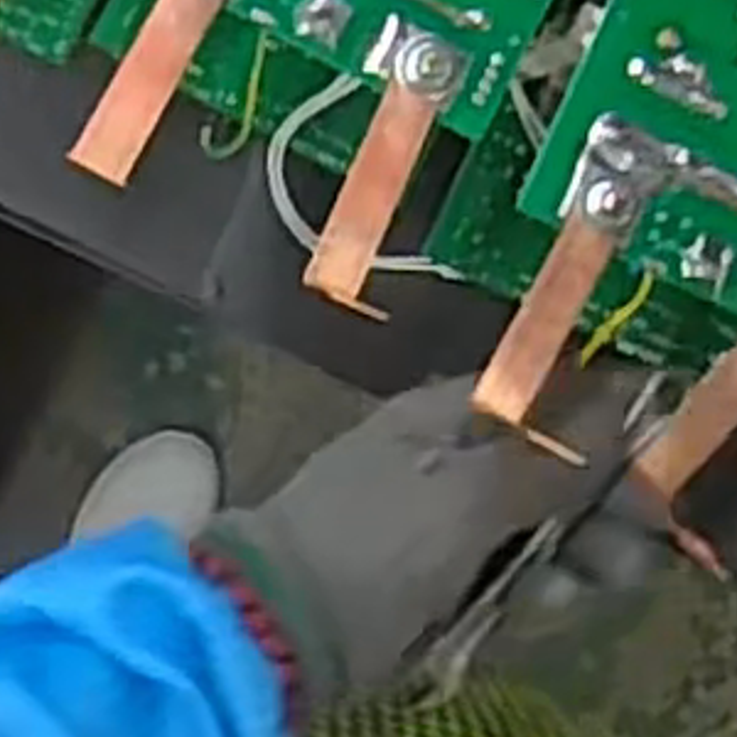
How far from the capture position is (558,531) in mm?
505

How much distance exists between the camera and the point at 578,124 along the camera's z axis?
0.463 meters

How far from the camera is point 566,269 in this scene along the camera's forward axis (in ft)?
1.498

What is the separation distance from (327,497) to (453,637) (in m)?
0.072

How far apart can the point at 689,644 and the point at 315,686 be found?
0.946m

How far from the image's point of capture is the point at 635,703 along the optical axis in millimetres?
1355

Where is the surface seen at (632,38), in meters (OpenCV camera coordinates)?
(0.075, -0.094, 0.461)

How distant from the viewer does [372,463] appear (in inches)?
18.33

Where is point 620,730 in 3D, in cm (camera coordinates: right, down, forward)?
(20.2, 29.0, 135.7)

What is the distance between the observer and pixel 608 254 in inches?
18.09

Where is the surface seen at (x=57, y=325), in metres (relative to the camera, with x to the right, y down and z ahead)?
(-0.240, -0.033, 1.252)

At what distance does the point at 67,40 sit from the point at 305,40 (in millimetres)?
114

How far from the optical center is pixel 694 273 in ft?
1.525

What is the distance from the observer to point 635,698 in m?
1.353

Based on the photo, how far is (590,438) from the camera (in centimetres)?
49.2
